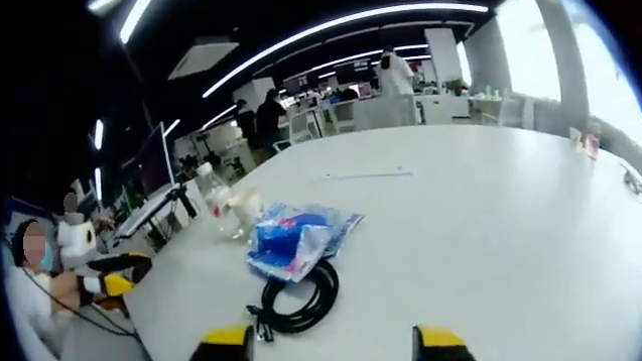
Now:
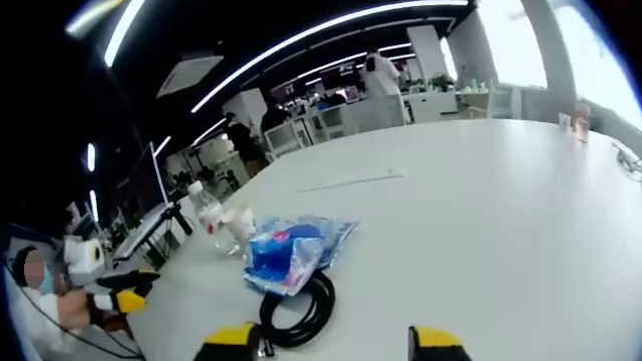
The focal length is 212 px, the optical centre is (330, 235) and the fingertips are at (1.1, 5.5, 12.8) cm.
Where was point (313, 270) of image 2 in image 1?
[319, 258]
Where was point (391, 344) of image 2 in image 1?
[393, 335]
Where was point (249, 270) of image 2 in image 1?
[253, 255]
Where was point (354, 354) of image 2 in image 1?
[355, 344]
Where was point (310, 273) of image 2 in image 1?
[316, 261]
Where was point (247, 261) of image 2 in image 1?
[252, 246]
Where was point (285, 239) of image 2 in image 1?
[292, 226]
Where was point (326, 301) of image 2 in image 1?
[329, 289]
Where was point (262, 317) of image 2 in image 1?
[264, 301]
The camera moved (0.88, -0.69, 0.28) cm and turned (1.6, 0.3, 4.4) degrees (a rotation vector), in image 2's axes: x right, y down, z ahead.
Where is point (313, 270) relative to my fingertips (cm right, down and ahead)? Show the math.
Same point in image 1: (319, 258)
Lens distortion: small
With the camera's turn undone = (319, 258) rotated by (-1.6, -0.3, -4.4) degrees = (320, 265)
Disparity in x = 320 − 313 = 7 px, too small to triangulate
Depth by eye ≈ 27.9 cm
Right of the camera = (x − centre x) × depth / focal length = (313 − 330) × 27.9 / 212 = -2.2 cm
Down from the camera = (y − centre y) × depth / focal length = (270 − 235) × 27.9 / 212 = 4.6 cm
From the fingertips = (right, down, depth) − fingertips = (-2.2, 4.6, 27.9) − (1.1, 5.5, 12.8) = (-3.3, -0.9, 15.1) cm
Between the fingers? no
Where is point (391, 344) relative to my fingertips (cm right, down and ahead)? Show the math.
Same point in image 1: (393, 335)
Lens distortion: too large to triangulate
Depth by eye ≈ 18.4 cm
Right of the camera ≈ 6.0 cm
Down from the camera ≈ 10.8 cm
From the fingertips = (right, down, depth) − fingertips = (6.0, 10.8, 18.4) − (1.1, 5.5, 12.8) = (4.9, 5.3, 5.6) cm
Between the fingers? no
